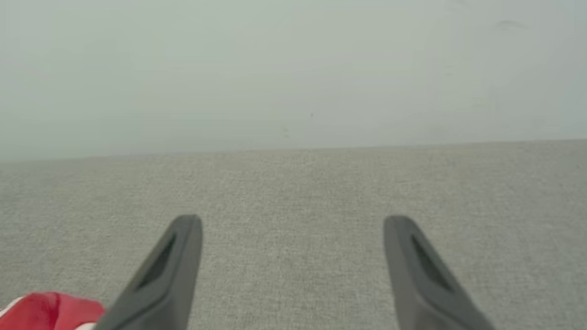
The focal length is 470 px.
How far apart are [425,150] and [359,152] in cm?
6.2

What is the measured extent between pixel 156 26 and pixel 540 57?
0.459m

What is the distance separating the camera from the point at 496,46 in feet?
1.775

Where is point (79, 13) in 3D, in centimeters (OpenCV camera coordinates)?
(-26.9, -19.0, 58.4)

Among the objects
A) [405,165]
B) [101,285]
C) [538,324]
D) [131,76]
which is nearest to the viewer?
[538,324]

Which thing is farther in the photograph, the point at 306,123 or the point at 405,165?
the point at 306,123

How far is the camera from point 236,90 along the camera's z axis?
60.7 cm

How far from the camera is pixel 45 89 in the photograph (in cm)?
64.2

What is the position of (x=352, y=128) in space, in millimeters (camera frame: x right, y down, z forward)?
(78, -48, 613)

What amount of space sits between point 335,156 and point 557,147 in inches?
7.89

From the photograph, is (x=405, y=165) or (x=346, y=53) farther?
(x=346, y=53)

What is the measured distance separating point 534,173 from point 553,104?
0.238 meters

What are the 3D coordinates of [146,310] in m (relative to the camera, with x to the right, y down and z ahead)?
(-0.025, 0.025, 0.077)

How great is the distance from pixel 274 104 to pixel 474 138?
0.858ft

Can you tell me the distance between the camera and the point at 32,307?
0.232m

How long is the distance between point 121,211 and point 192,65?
0.900ft

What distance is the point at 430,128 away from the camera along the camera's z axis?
0.600m

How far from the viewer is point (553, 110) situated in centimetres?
56.7

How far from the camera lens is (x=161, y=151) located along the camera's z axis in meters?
0.665

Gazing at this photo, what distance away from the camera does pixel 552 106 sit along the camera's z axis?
56.5 centimetres

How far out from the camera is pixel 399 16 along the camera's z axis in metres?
0.540

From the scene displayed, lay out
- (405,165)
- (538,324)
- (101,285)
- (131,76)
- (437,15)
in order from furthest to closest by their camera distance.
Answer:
(131,76) → (437,15) → (405,165) → (101,285) → (538,324)

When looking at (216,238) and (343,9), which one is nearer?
(216,238)
